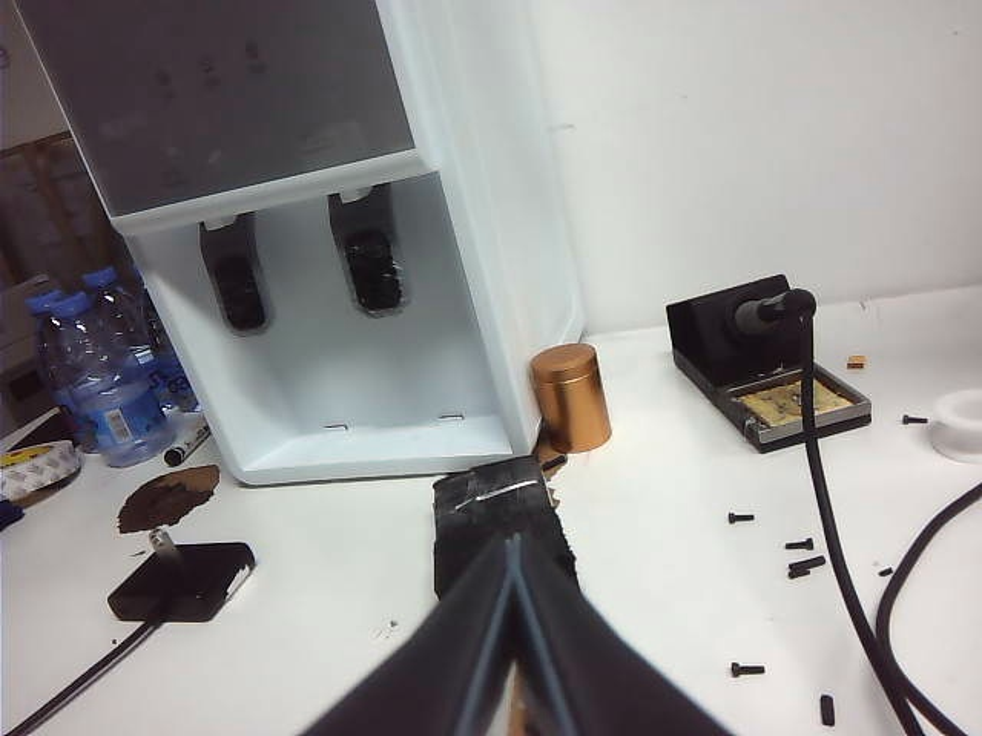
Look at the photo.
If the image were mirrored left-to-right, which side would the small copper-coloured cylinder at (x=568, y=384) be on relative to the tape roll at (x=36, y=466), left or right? left
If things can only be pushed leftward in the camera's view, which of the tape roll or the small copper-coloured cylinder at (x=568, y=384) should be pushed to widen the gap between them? the tape roll
